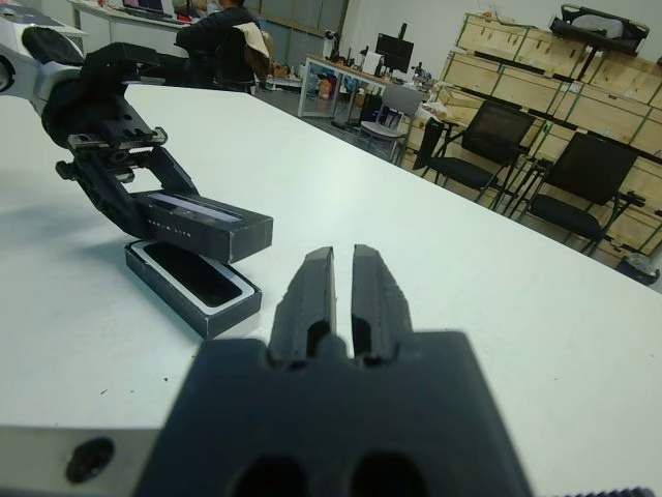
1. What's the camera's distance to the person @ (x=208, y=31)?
1.84 m from the camera.
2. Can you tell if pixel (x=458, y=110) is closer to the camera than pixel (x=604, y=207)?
No.
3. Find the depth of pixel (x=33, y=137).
I'd estimate 0.39 m.
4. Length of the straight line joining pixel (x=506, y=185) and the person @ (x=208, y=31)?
approx 2.22 m
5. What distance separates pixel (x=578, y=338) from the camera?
0.33 m, roughly.
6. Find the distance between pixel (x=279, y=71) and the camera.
About 3.96 m.
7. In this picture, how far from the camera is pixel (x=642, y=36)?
Somewhere near 1.66 m.
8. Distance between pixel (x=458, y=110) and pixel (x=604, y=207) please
Around 1.34 m, point to point.
